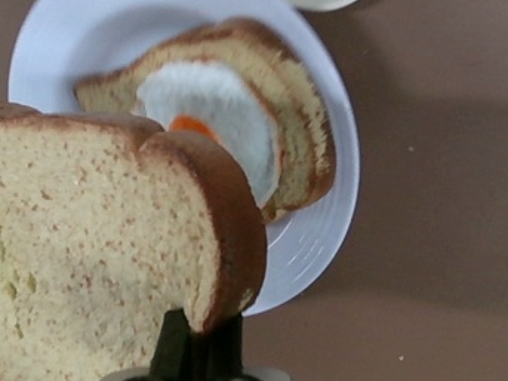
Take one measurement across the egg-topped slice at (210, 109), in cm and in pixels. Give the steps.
Real span: about 7.5 cm
Edges: (159, 70), (279, 163)
Span in pixels = sqrt((279 - 159)^2 + (163 - 70)^2) = 152 px
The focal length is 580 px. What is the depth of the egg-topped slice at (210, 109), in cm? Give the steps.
Depth = focal length * real span / span in pixels = 580 * 7.5 / 152 = 28.6 cm
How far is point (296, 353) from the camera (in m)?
0.375
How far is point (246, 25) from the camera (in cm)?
27.3
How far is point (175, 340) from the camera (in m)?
0.141
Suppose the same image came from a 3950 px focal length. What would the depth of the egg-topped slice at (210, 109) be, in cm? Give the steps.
Depth = focal length * real span / span in pixels = 3950 * 7.5 / 152 = 194.9 cm
